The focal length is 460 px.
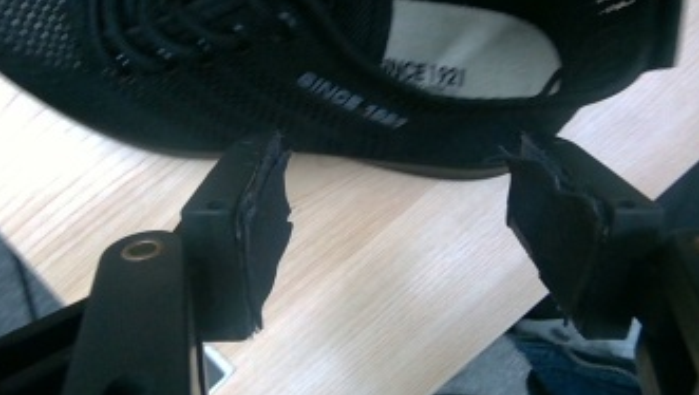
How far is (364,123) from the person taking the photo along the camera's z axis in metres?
0.193

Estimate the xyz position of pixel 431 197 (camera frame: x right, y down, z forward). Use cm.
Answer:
(4.3, 0.0, 23.8)

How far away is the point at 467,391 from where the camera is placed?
889mm

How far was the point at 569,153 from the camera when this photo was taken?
0.314ft

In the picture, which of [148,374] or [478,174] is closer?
[148,374]

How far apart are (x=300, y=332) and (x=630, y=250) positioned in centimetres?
19.1

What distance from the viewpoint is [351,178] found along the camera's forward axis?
0.237 meters

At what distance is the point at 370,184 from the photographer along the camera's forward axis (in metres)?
0.237

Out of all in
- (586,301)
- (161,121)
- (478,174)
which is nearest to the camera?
(586,301)

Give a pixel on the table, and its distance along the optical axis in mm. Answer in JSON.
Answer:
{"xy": [425, 292], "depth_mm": 241}

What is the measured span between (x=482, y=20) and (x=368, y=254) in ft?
0.412

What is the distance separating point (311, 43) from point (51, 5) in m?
0.102

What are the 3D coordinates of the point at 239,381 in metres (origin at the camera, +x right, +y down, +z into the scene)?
(-0.056, 0.095, 0.243)

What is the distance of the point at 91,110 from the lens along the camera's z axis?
197 millimetres

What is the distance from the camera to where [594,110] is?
0.770 ft

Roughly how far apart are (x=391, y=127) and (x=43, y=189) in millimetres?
179

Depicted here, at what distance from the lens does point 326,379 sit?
24.3cm

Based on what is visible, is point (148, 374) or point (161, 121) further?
point (161, 121)

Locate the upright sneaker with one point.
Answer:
(341,39)
